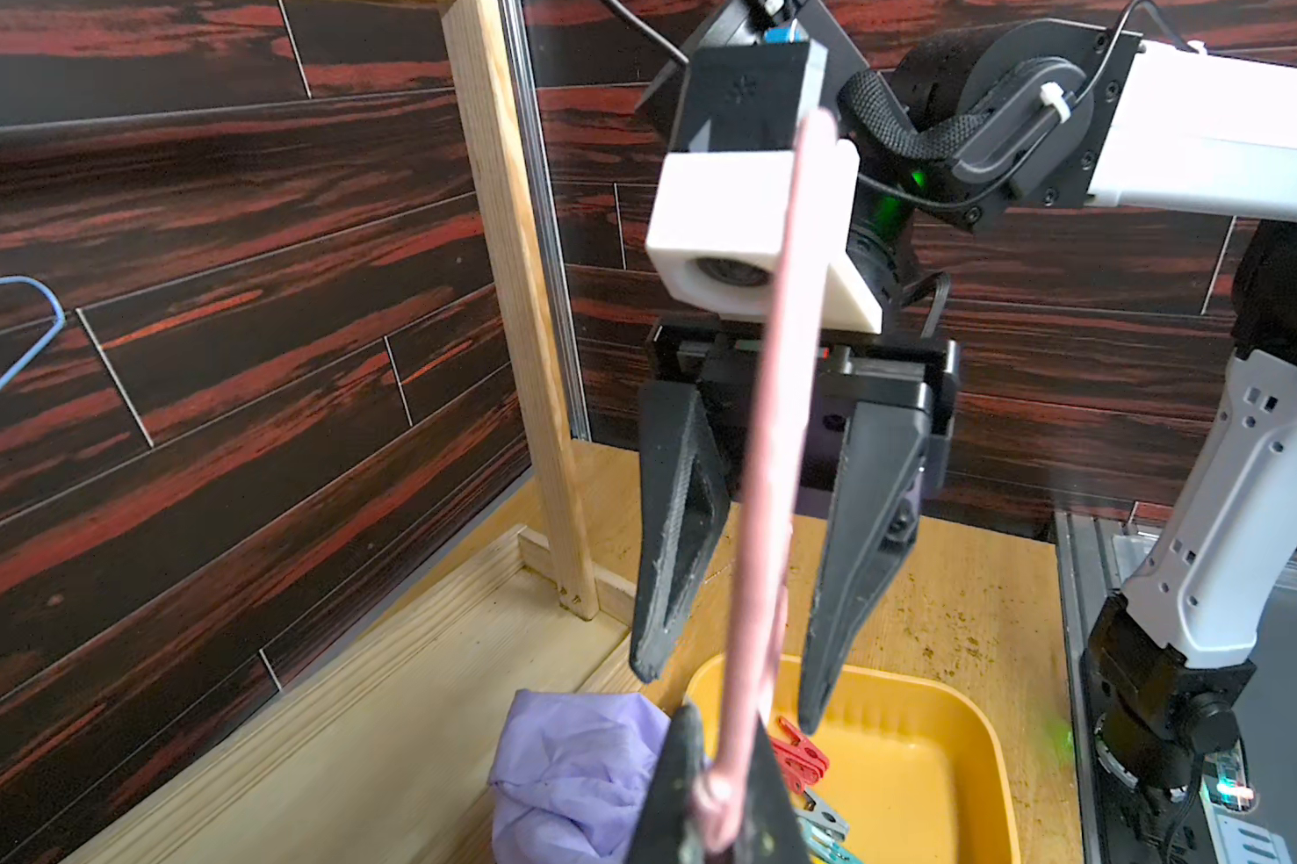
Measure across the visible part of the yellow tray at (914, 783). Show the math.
Actual size ≈ 13.2 cm
Edge pixels: (831, 806), (1007, 778)
Apparent size = √((1007 - 831)² + (806 - 778)²) = 178 px
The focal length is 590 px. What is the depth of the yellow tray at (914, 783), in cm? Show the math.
Depth = focal length × actual size / apparent size = 590 × 13.2 / 178 = 43.8 cm
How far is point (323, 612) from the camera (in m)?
0.636
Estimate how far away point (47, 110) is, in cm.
39.2
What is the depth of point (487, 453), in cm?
83.6
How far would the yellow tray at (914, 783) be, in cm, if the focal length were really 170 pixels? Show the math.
Depth = focal length × actual size / apparent size = 170 × 13.2 / 178 = 12.6 cm
